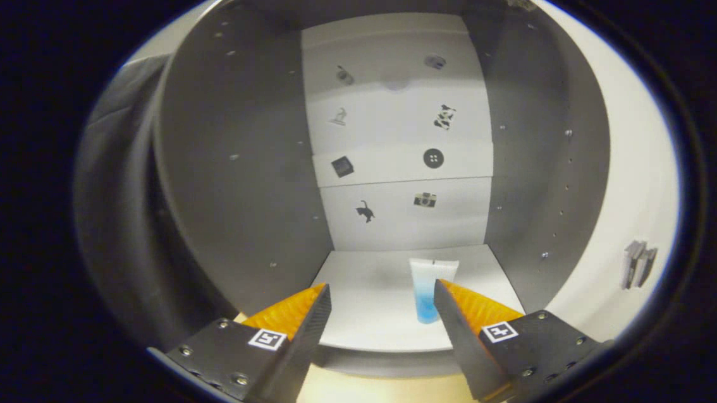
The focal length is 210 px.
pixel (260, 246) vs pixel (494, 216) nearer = pixel (260, 246)
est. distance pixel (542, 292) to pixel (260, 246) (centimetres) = 36.9
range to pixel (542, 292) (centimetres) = 15.8
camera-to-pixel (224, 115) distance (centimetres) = 18.3
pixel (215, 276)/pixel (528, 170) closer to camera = pixel (215, 276)
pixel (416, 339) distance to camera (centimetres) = 21.4
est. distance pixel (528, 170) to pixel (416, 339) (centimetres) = 31.2
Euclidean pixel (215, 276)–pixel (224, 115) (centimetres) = 19.7
